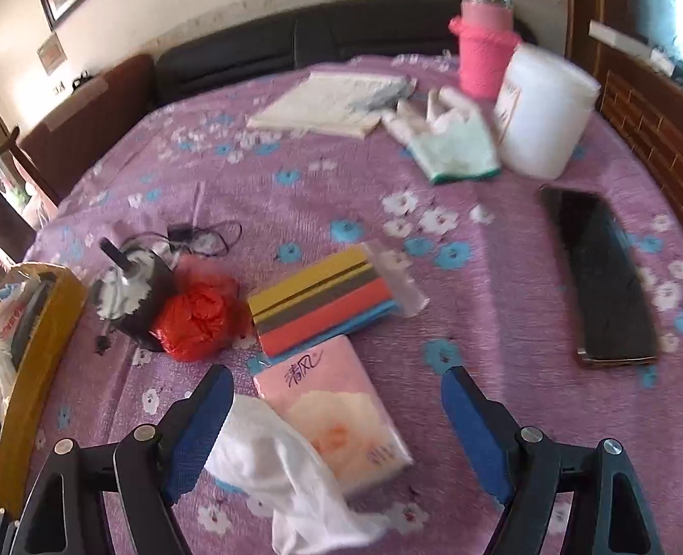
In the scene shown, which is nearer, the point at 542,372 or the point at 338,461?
the point at 338,461

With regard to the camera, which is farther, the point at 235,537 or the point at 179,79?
the point at 179,79

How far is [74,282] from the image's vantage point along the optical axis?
0.754ft

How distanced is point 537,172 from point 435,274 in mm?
150

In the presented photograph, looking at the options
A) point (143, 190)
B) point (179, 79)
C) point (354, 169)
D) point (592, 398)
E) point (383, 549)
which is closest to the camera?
point (383, 549)

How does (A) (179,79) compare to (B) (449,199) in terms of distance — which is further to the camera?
(A) (179,79)

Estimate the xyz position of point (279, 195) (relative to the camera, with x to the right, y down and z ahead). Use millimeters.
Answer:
(-57, -77, 280)

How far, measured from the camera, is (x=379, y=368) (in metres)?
0.17

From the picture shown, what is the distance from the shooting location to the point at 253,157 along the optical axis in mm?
334

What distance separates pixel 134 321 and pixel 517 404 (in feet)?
0.78

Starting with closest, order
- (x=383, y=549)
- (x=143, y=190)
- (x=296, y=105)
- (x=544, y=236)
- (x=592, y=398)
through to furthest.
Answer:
(x=383, y=549), (x=592, y=398), (x=544, y=236), (x=143, y=190), (x=296, y=105)

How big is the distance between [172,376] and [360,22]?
142.3cm

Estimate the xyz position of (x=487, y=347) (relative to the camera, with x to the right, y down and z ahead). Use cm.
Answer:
(8.6, 4.1, 16.7)

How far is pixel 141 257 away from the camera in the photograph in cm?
18.7

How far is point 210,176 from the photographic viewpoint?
0.33 m

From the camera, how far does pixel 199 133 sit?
42.6cm

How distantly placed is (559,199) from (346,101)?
297 millimetres

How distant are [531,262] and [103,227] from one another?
455 millimetres

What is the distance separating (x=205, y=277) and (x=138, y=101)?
1738mm

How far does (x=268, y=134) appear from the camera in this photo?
1.191 ft

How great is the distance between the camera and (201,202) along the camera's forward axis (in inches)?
11.71

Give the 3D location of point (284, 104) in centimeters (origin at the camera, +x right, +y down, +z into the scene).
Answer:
(-8.3, -25.6, 40.9)

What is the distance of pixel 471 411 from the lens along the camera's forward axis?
8.5 cm
